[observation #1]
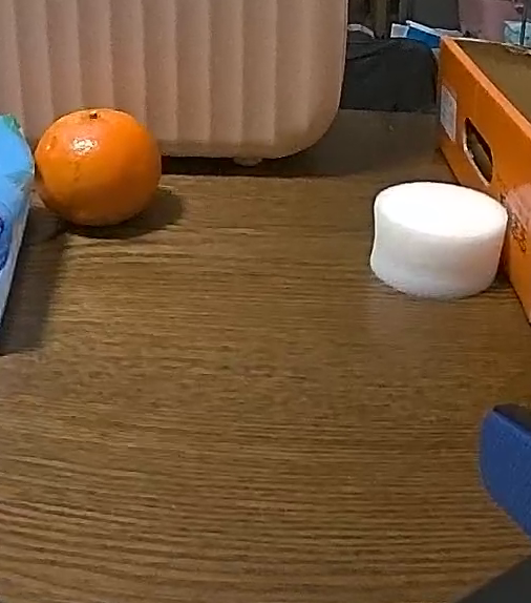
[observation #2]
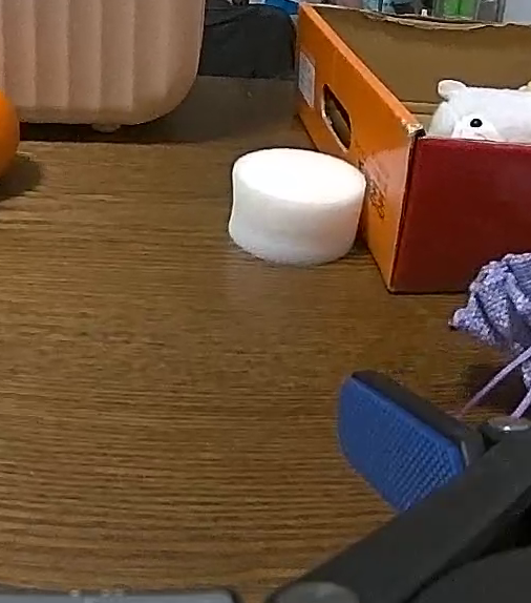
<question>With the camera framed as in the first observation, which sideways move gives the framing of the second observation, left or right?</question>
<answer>Right.</answer>
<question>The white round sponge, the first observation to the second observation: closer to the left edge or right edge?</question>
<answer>Left edge.</answer>
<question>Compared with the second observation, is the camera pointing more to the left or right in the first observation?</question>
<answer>Left.</answer>
